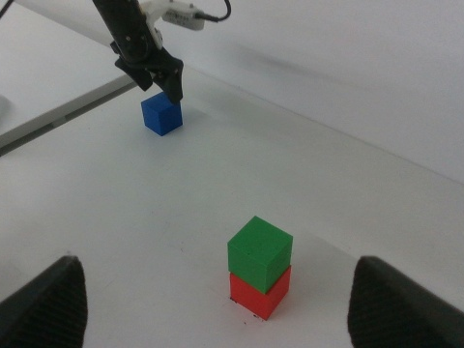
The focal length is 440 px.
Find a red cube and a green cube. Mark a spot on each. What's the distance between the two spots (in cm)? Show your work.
Red cube: pixel (262, 303), depth ≈ 48.5 cm
Green cube: pixel (262, 243), depth ≈ 45.8 cm
Offset across the image ≈ 7.1 cm
Depth offset = 48.5 - 45.8 = 2.7 cm
Total distance = sqrt(offset across the image^2 + depth offset^2) = sqrt(7.1^2 + 2.7^2) = 7.6 cm
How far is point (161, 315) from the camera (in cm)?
51.6
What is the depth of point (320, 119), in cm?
76.2
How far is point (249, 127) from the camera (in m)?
0.799
